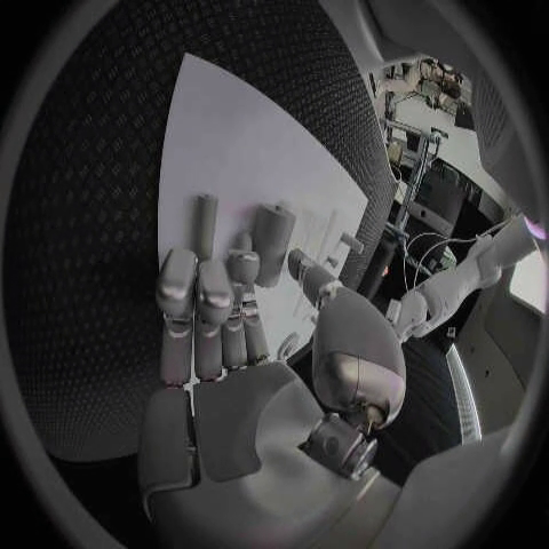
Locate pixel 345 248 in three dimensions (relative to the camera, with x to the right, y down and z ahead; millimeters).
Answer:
(173, -46, 325)

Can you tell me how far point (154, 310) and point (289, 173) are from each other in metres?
0.165

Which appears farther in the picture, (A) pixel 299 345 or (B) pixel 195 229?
(A) pixel 299 345

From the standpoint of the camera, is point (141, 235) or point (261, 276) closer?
point (141, 235)

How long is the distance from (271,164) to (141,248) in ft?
0.394

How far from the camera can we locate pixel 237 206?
0.122 metres

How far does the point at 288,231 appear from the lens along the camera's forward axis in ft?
0.411

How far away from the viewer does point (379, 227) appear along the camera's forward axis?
49.8 cm

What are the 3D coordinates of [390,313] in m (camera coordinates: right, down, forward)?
(0.306, 0.082, 0.317)

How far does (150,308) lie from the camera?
110 millimetres

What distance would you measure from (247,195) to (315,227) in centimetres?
11.5

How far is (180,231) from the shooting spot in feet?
0.330

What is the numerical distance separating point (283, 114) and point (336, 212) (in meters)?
0.149

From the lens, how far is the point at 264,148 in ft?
0.369

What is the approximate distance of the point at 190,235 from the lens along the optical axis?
0.107 m

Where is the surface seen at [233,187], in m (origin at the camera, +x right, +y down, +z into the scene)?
(-0.029, -0.055, 0.113)

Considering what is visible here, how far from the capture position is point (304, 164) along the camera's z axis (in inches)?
5.72

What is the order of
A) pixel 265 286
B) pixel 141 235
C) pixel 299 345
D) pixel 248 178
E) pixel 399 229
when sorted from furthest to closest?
1. pixel 399 229
2. pixel 299 345
3. pixel 265 286
4. pixel 248 178
5. pixel 141 235

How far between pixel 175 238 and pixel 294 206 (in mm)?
122

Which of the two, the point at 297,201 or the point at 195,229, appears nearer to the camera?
the point at 195,229

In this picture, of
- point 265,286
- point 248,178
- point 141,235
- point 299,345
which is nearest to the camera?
point 141,235

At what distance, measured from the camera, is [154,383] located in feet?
0.467

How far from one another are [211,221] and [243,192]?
1.50 inches
